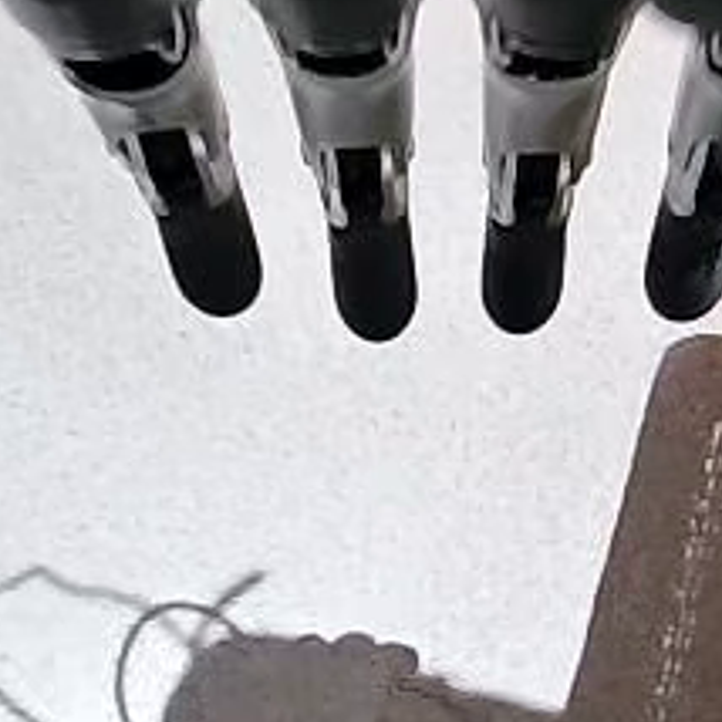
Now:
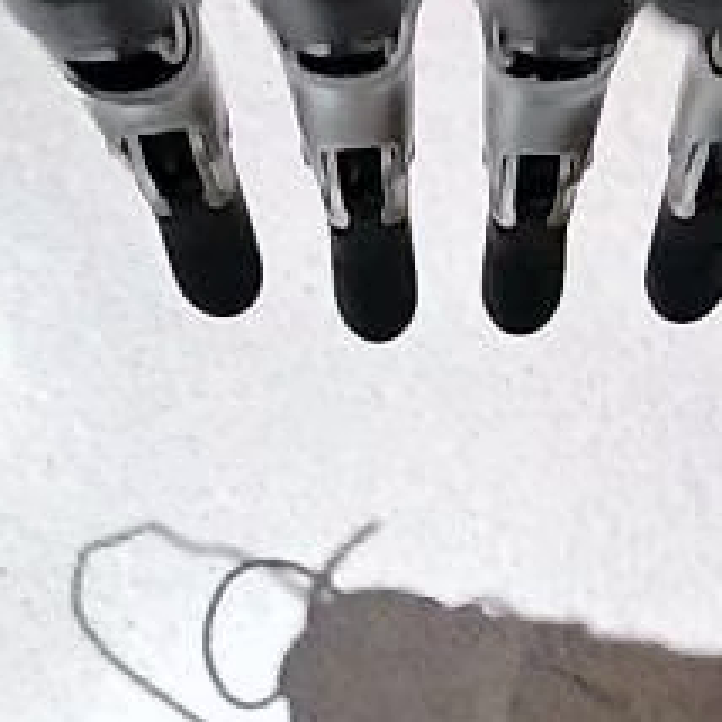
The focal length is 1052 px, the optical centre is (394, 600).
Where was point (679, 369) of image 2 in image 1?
[535, 413]
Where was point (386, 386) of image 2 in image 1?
[258, 426]
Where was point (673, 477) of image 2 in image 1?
[527, 510]
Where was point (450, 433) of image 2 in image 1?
[319, 470]
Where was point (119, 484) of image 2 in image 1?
out of view
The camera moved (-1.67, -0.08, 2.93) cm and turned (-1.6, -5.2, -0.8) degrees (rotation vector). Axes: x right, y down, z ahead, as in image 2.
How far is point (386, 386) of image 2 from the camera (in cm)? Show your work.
In image 1: (258, 426)
Lens distortion: small
Without the rotation = (258, 426) rotated by (1.6, 5.2, 0.8) degrees = (356, 396)
Disparity in x = 356 - 386 = -30 px
Pixels from centre = 356 - 394 = -38 px
Depth = (focal length * move right - pixels from centre * move ahead) / disparity = (1052 * (-1.67) - (-38) * 2.93) / (-30) = (-1756.84 - (-111.34)) / (-30) = -1645.5 / (-30) = 54.9 cm
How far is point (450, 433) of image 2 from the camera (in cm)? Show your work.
In image 1: (319, 470)
Lens distortion: small
Without the rotation = (319, 470) rotated by (1.6, 5.2, 0.8) degrees = (417, 440)
Disparity in x = 417 - 450 = -33 px
Pixels from centre = 417 - 394 = 23 px
Depth = (focal length * move right - pixels from centre * move ahead) / disparity = (1052 * (-1.67) - 23 * 2.93) / (-33) = (-1756.84 - 67.39) / (-33) = -1824.23 / (-33) = 55.3 cm
